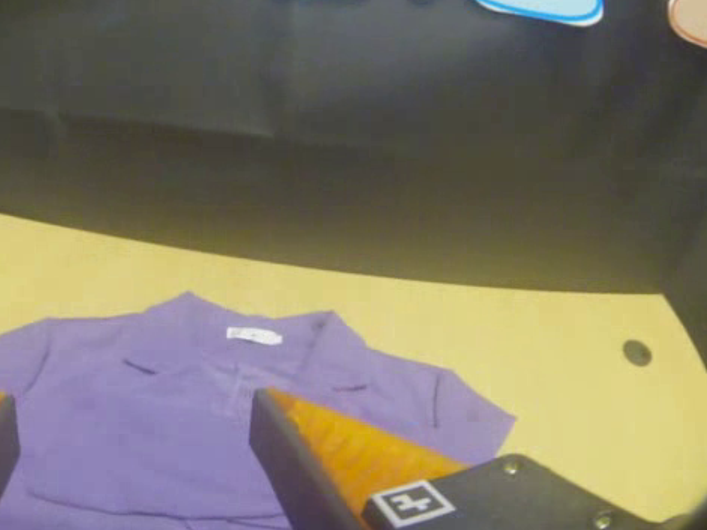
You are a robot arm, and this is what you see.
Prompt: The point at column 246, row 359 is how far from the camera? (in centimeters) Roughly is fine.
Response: 43 centimeters or so.

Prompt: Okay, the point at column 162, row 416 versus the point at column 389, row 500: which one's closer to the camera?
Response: It looks like the point at column 389, row 500 is nearer.

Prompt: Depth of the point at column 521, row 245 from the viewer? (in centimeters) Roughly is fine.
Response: It's roughly 59 centimeters from the lens.

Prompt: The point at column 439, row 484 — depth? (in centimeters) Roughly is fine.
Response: Looks like 10 centimeters.

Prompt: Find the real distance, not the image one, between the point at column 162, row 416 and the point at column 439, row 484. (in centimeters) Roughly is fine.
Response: Approximately 30 centimeters.

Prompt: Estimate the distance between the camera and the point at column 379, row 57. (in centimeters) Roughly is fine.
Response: The depth is 45 centimeters.

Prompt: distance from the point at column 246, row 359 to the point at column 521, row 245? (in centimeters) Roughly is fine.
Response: It's about 37 centimeters.

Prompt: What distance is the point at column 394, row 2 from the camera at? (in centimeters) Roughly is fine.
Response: Roughly 42 centimeters.

